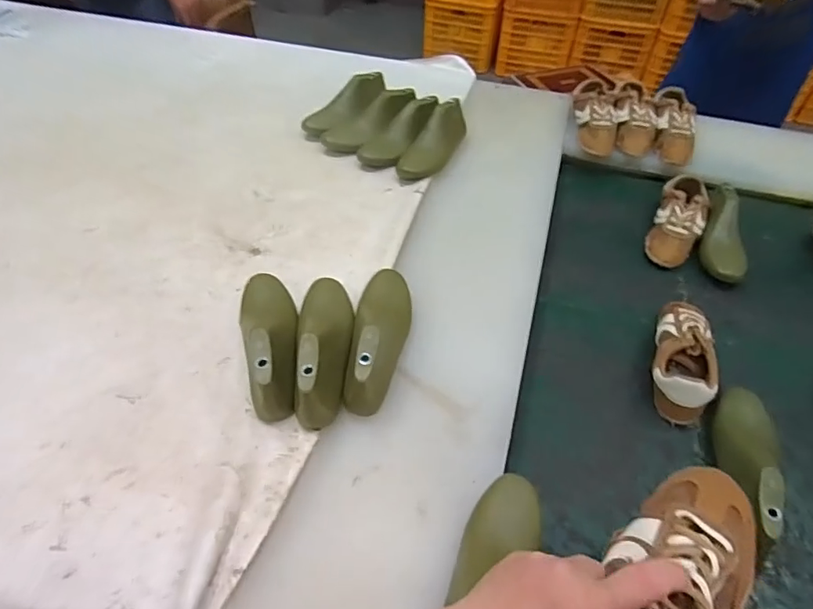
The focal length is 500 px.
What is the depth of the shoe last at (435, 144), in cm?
99.0
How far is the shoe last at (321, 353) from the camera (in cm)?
65.4
